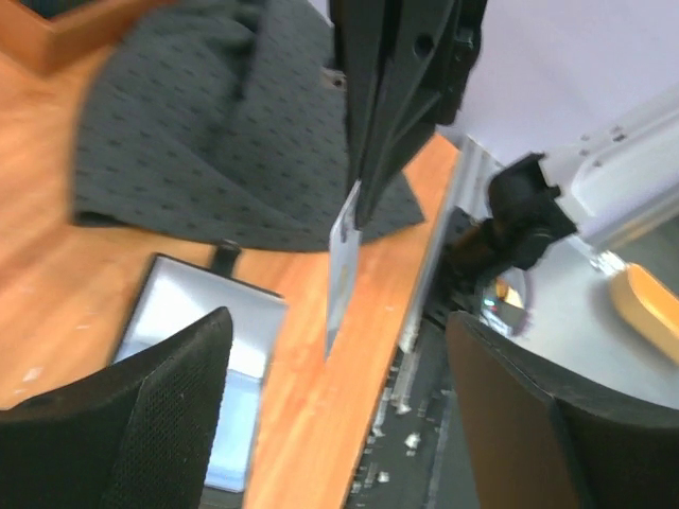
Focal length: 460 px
If I drew a straight line from the pale credit card located at <344, 266> to pixel <638, 28>, how long would it be?
62.4 centimetres.

If I'm looking through this camera, how far away is the pale credit card located at <344, 266>?
21.8 centimetres.

Depth of pixel <463, 75> from the viewer?
22.9 centimetres.

How far apart, point to point, are pixel <324, 405> and pixel <203, 370>?
24.8 centimetres.

Pixel <638, 28> or pixel <88, 251>, farther from camera?
Pixel <638, 28>.

Give me the range from the camera to pixel <324, 405>.
35.0 centimetres.

Depth reading at pixel <290, 133>?
43.6 centimetres.

From where the camera sits, does pixel <562, 267> lie nearer than pixel <203, 370>?
No.

